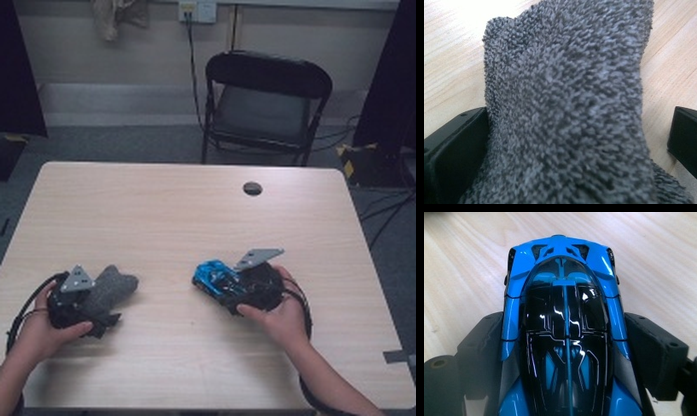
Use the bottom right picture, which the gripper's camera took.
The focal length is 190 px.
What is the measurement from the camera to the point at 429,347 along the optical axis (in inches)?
4.96

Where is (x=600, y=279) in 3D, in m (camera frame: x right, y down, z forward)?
(0.019, -0.016, 0.090)

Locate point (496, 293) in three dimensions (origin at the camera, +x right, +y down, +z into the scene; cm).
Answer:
(-5.2, -1.7, 14.8)

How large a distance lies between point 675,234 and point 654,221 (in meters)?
0.024

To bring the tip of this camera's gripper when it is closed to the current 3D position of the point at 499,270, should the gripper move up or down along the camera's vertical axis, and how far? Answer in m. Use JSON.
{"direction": "up", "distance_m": 0.045}

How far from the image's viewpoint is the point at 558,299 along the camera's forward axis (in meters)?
0.079

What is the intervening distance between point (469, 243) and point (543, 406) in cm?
16.5

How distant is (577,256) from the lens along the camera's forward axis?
0.092 meters

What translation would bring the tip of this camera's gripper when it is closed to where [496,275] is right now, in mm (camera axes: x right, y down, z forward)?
(-54, -40, 43)

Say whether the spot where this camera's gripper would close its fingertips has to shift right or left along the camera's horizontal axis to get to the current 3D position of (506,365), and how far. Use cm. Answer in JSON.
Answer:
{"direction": "left", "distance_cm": 2.1}

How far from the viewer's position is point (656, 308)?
0.487 feet

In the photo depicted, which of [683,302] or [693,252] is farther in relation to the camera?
[693,252]

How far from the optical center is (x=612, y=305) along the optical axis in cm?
8.6

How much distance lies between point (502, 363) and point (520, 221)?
0.160 m

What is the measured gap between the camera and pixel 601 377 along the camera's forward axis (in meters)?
0.072

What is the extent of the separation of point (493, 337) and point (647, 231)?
0.179 meters

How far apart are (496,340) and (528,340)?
0.53 inches

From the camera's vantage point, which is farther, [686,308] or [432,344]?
[686,308]

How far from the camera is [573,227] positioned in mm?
183

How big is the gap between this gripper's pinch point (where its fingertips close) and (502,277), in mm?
74

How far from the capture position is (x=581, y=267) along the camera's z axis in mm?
88

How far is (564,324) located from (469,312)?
97mm

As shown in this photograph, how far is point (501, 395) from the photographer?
0.218ft

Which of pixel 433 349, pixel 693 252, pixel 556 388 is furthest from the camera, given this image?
pixel 693 252

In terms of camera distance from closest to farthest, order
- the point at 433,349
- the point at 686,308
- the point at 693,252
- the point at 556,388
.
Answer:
1. the point at 556,388
2. the point at 433,349
3. the point at 686,308
4. the point at 693,252

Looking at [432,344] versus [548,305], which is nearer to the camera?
[548,305]

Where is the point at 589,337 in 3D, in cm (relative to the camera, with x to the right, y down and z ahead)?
(1.2, 0.9, 7.6)
